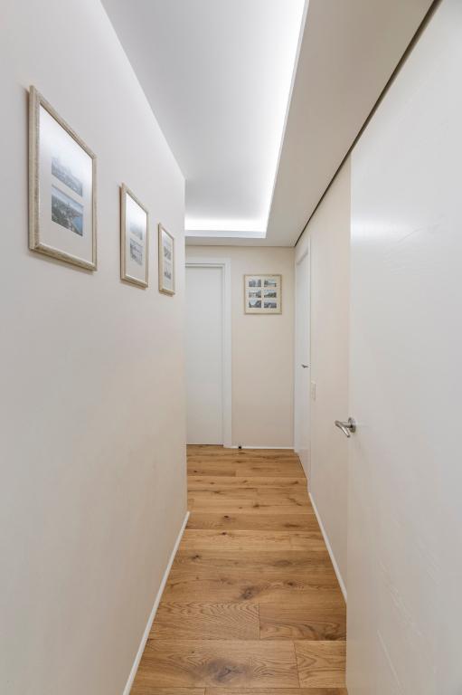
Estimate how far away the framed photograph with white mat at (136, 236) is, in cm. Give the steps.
Edge pixels: (130, 191), (130, 284)
Real size ≈ 35.6 cm
Apparent size = 284 - 191 = 93 px
Focal length ≈ 310 px
Depth = focal length * real size / apparent size = 310 * 35.6 / 93 = 118.7 cm
